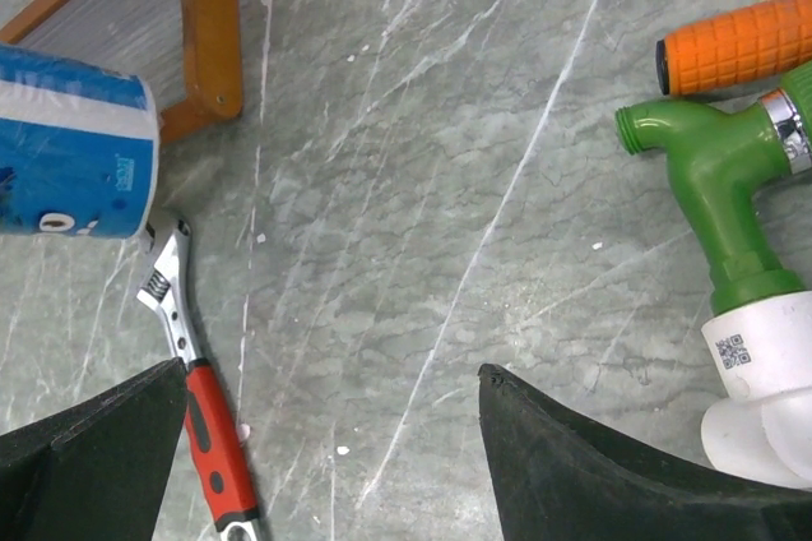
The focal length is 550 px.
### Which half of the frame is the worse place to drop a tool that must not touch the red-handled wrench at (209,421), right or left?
Left

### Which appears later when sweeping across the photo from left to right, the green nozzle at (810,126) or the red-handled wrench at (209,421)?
The green nozzle

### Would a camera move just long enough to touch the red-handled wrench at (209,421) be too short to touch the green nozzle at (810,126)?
No

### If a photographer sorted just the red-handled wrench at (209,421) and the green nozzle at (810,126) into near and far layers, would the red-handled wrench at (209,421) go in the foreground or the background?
The background

